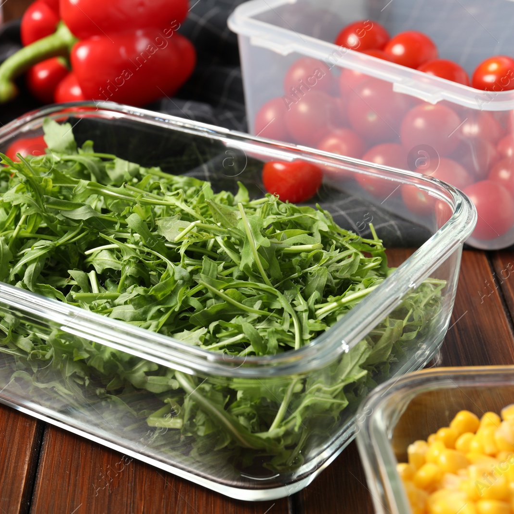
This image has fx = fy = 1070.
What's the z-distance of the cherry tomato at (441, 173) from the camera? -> 450 mm
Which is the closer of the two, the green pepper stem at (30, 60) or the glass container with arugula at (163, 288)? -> the glass container with arugula
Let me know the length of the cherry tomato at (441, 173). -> 28 mm
